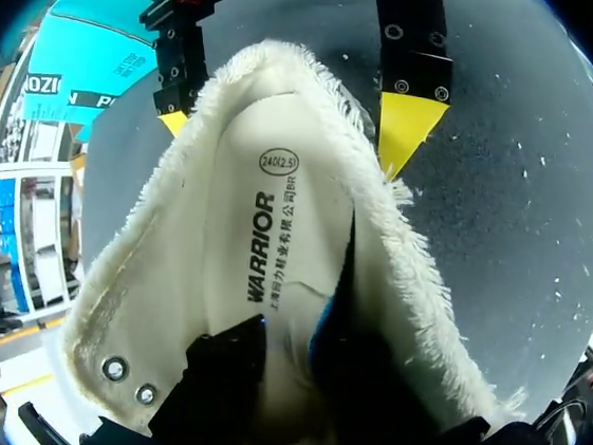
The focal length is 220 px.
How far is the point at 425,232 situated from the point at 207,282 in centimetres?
10.2

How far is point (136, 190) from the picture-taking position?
0.491 ft

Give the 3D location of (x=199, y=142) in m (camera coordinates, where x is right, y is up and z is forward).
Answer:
(-0.038, 0.032, 0.079)

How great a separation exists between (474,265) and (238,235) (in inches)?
4.40

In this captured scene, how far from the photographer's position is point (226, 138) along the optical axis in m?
0.094

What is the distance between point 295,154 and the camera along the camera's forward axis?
0.089 meters

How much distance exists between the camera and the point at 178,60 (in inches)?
2.68

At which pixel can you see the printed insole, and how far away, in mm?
(282, 234), 92 mm

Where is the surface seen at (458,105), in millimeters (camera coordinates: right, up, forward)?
(80, 59, 77)

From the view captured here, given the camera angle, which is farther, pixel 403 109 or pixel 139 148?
pixel 139 148

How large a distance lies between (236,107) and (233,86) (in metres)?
0.011

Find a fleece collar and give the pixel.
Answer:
(409, 264)

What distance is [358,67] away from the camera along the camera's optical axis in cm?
9.1

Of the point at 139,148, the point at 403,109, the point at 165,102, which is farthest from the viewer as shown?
the point at 139,148

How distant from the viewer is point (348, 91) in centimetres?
9.4

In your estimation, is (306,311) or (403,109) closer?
(403,109)

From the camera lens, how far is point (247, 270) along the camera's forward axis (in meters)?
0.095

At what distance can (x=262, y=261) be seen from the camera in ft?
0.308

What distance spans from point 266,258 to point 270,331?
0.033 m
